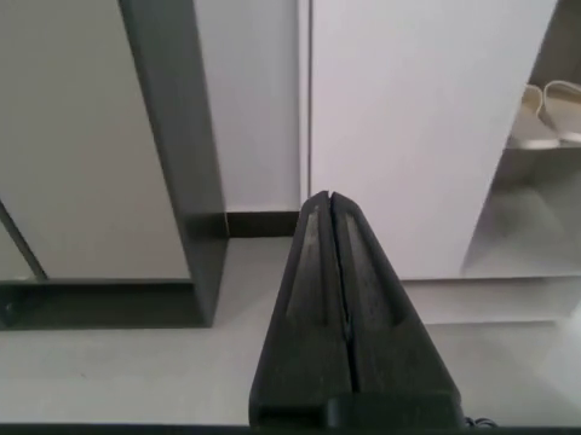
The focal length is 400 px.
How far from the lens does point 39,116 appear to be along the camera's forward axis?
1.469 ft

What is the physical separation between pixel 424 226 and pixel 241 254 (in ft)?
1.435

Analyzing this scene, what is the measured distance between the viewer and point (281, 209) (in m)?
0.865

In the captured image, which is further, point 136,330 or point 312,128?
point 136,330

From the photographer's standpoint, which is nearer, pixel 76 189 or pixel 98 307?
pixel 76 189

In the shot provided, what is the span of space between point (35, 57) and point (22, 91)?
4.5cm

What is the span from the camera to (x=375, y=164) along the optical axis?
1.576ft

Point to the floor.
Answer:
(93,375)

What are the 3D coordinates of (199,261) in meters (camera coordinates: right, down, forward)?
(-0.145, 0.070, 0.631)

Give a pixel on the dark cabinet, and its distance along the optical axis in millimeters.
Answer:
(173,144), 511 millimeters

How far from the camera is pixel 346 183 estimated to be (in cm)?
49.8

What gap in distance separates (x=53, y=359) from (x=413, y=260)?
618 mm

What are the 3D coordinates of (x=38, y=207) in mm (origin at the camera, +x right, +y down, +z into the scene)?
(-336, -14, 529)

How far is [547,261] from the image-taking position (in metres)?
0.624

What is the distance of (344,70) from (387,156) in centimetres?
11.8

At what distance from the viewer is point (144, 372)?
648 millimetres

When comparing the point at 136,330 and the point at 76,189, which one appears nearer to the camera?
the point at 76,189

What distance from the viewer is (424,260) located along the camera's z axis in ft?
1.920

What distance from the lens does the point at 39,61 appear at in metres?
0.409
